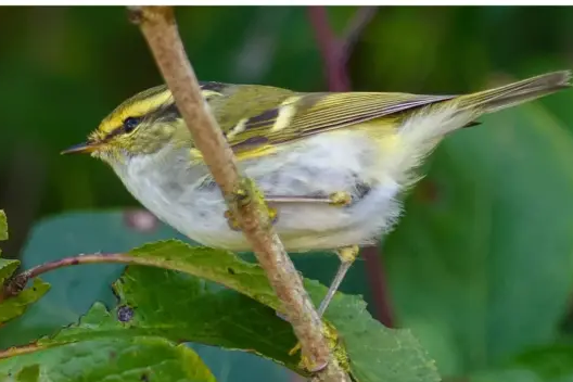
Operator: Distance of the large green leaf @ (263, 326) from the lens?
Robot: 0.269 m
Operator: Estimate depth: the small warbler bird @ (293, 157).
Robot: 0.324 m
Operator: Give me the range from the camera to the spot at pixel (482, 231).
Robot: 0.373 m
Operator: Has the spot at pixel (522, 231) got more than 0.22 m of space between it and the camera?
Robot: yep
